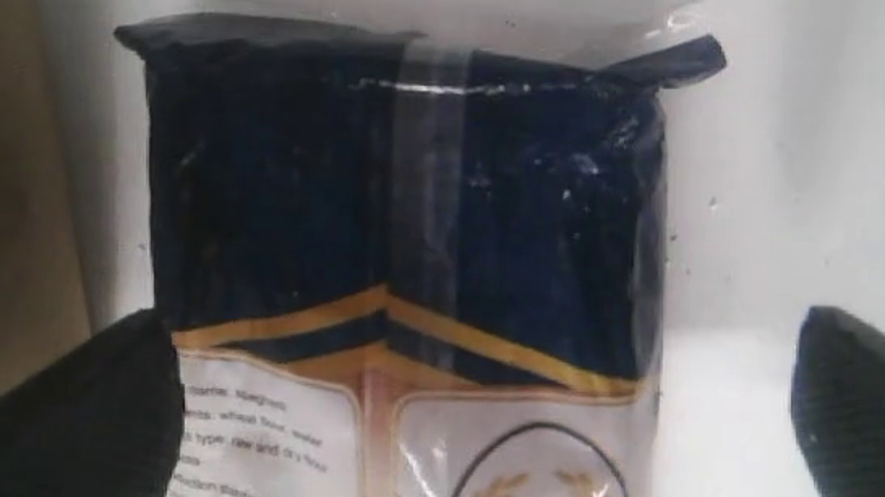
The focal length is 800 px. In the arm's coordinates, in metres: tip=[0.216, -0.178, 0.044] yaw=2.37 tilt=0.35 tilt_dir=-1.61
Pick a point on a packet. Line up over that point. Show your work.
Packet: at (407, 208)
Spot straight below the gripper: (488, 366)
Offset right in the picture: about -0.009 m
Offset up in the picture: about 0.025 m
Picture right, in the arm's axes = (cos(yaw), sin(yaw)) = (cos(2.37), sin(2.37)) = (-0.717, 0.697)
Picture up, in the arm's axes = (-sin(yaw), cos(yaw)) = (-0.697, -0.717)
Move = offset right * picture right + offset up * picture up = -0.009 * (-0.717, 0.697) + 0.025 * (-0.697, -0.717) = (-0.011, -0.024) m
New position = tip + move = (0.216, -0.178) + (-0.011, -0.024) = (0.205, -0.202) m
Distance to move = sqrt((-0.011)^2 + (-0.024)^2) = 0.026 m
Lined up before moving (within 0.02 m)? 0.026 >= 0.02, so no
